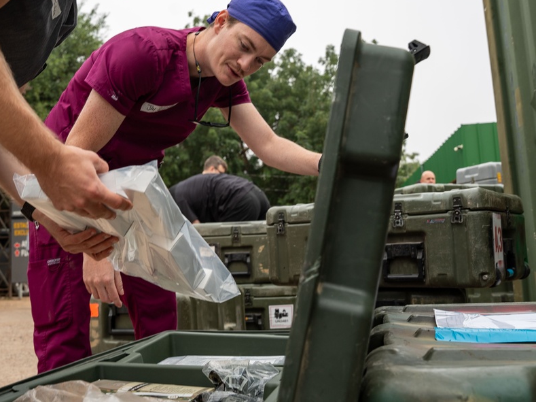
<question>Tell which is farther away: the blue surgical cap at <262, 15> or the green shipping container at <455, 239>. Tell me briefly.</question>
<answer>The farther one is the green shipping container.</answer>
